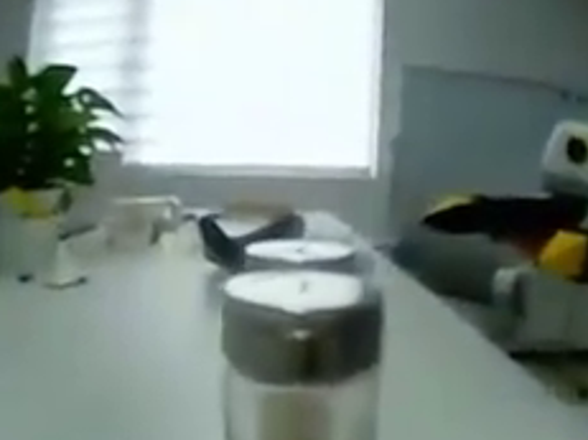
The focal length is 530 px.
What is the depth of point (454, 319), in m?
0.60
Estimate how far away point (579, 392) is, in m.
2.35
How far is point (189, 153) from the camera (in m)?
2.39
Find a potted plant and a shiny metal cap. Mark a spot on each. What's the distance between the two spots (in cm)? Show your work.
Potted plant: at (14, 138), depth ≈ 74.1 cm
Shiny metal cap: at (309, 326), depth ≈ 15.5 cm
Offset in the image plane ≈ 58.5 cm
Depth offset = 74.1 - 15.5 = 58.6 cm
Distance = sqrt(offset in the image plane^2 + depth offset^2) = sqrt(58.5^2 + 58.6^2) = 82.8 cm
